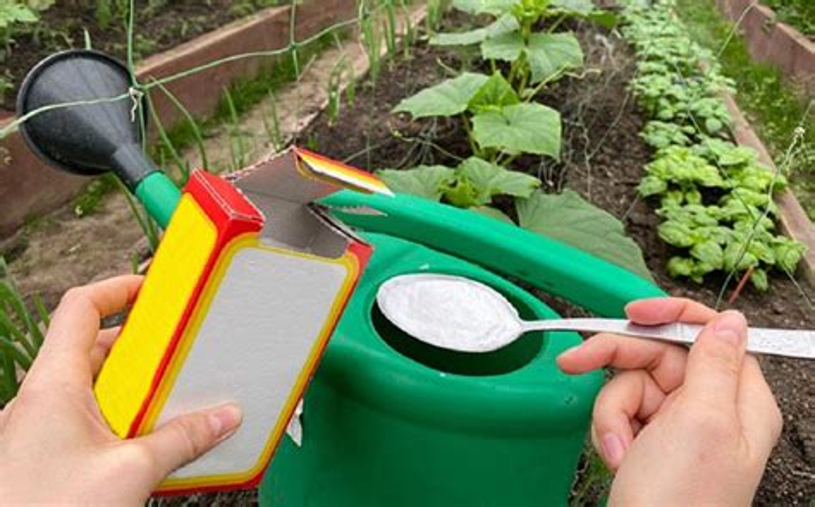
object width the cardboard package @ 236,310 (cm)	8.6
the cardboard package @ 236,310 distance from viewpoint (cm)	56.1
the watering can handle @ 497,250 z-depth (cm)	67.4
the cardboard package @ 236,310 overall length (cm)	16.6
